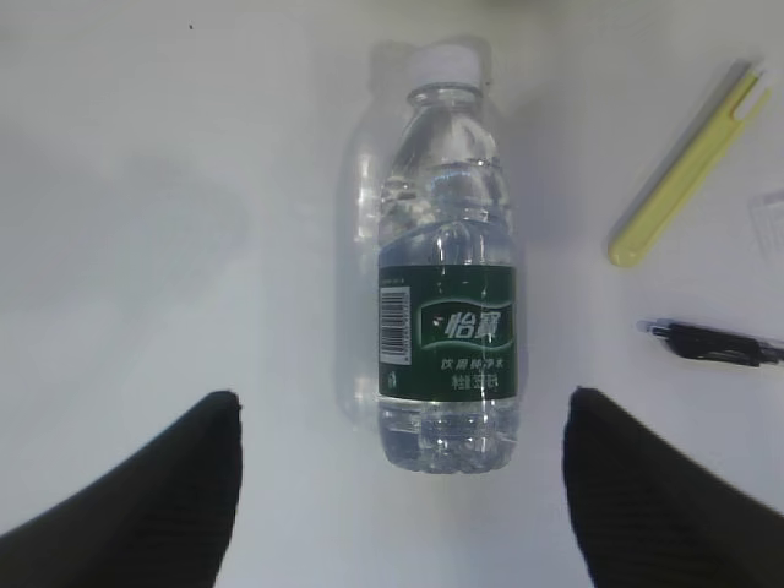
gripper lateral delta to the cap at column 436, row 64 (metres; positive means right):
0.015
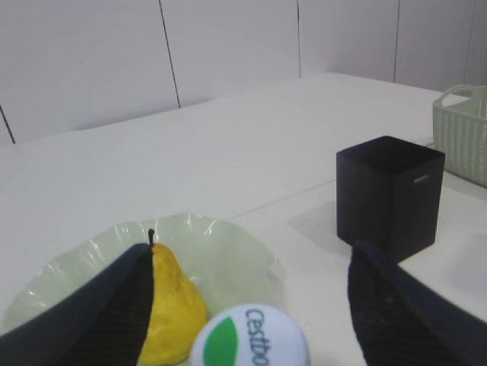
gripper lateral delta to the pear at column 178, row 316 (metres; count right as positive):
-0.052
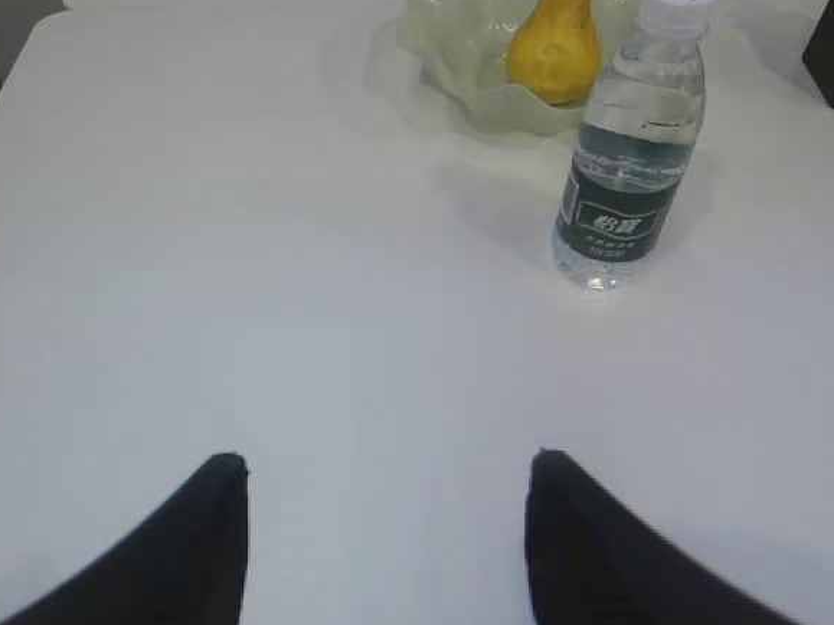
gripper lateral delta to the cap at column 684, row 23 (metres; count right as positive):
0.130
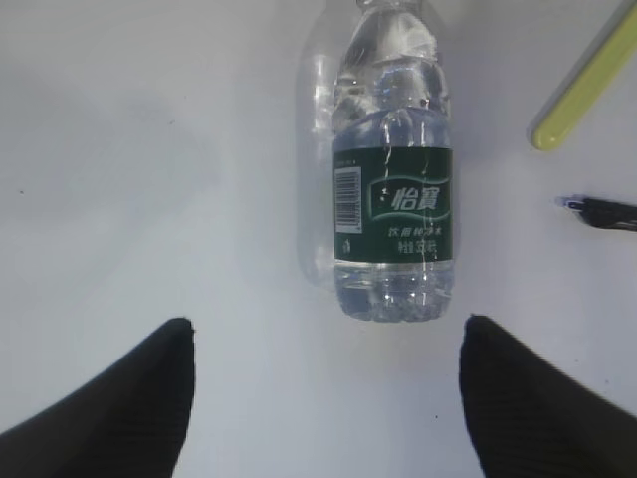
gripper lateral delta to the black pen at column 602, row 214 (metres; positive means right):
0.159
